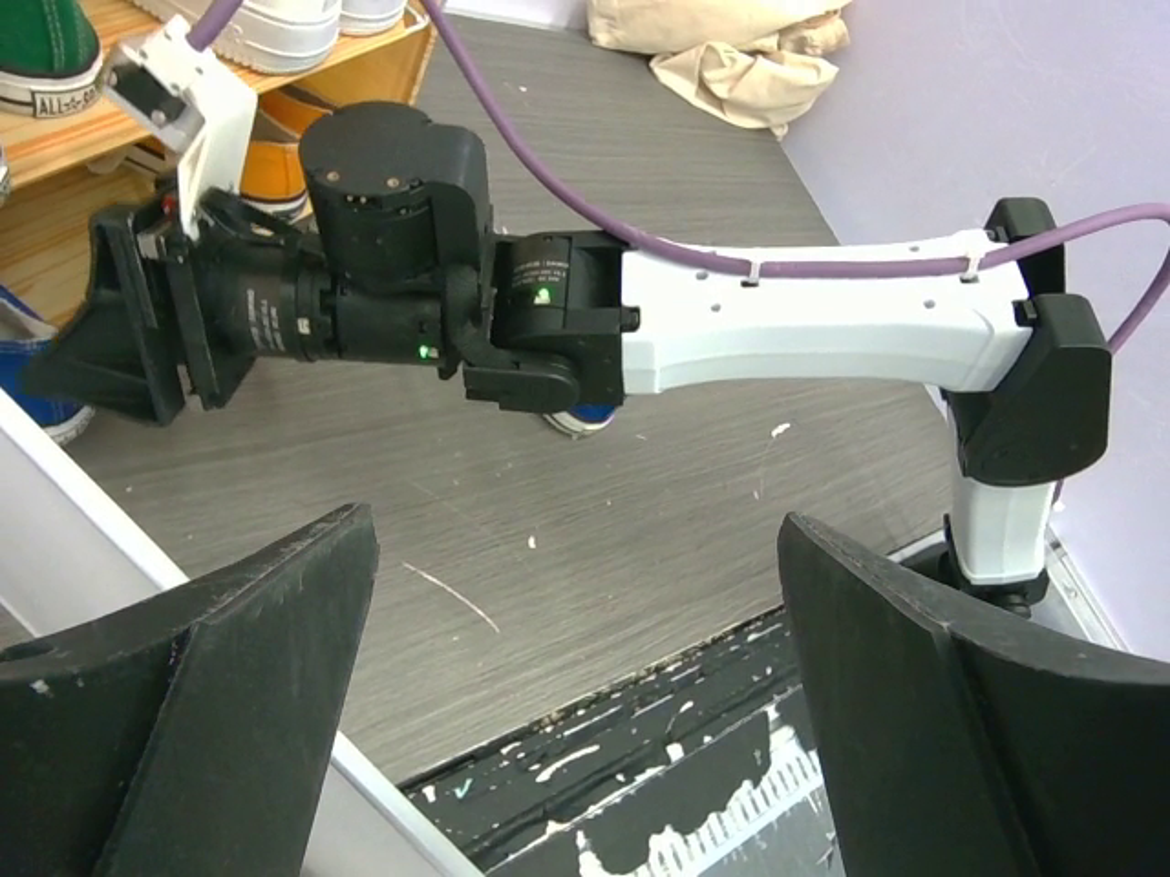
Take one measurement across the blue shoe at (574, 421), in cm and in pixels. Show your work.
True span ~ 5.3 cm
Opposite edges: (547, 421), (611, 421)
Apparent span = 611 - 547 = 64 px
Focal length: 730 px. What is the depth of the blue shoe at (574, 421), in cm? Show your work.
Depth = focal length * true span / apparent span = 730 * 5.3 / 64 = 60.5 cm
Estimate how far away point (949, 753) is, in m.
0.08
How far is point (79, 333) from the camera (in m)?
0.33
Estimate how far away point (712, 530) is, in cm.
61.9
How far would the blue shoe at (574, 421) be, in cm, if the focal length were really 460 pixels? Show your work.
Depth = focal length * true span / apparent span = 460 * 5.3 / 64 = 38.1 cm
